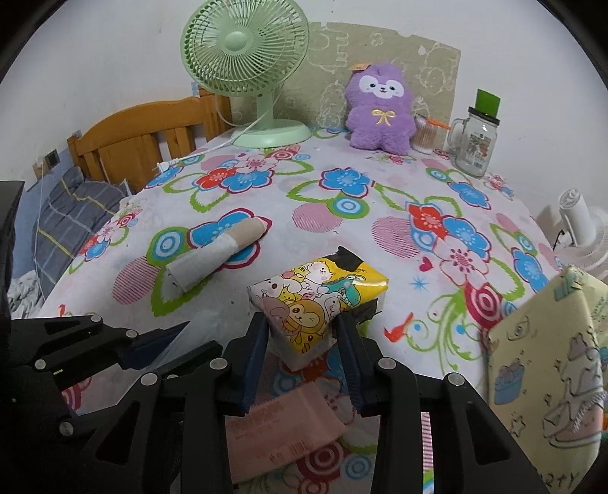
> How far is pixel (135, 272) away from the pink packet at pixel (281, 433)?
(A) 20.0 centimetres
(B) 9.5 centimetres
A
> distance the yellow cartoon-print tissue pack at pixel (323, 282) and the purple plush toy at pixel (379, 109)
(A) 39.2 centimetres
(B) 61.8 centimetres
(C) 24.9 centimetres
A
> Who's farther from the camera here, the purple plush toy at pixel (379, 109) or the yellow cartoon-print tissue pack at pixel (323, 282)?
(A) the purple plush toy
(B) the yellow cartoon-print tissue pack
A
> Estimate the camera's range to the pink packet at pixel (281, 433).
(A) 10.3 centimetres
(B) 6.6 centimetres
A
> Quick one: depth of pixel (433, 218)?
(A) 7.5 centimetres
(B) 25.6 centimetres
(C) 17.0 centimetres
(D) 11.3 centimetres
B
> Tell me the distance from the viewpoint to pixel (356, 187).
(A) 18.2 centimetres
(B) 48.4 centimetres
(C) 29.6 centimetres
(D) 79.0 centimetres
C
